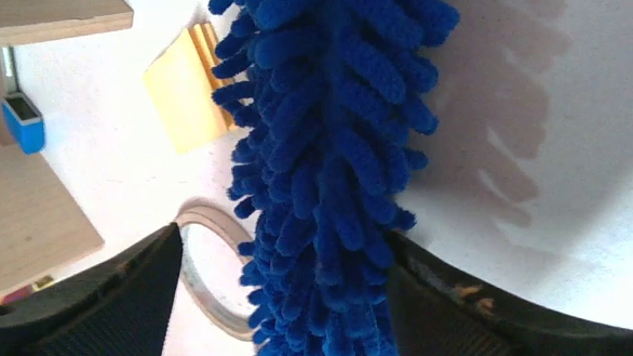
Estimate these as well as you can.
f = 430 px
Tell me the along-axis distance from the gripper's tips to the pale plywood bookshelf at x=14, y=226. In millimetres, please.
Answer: 140 millimetres
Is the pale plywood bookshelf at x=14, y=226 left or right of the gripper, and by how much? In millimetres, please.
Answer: left by 252 millimetres
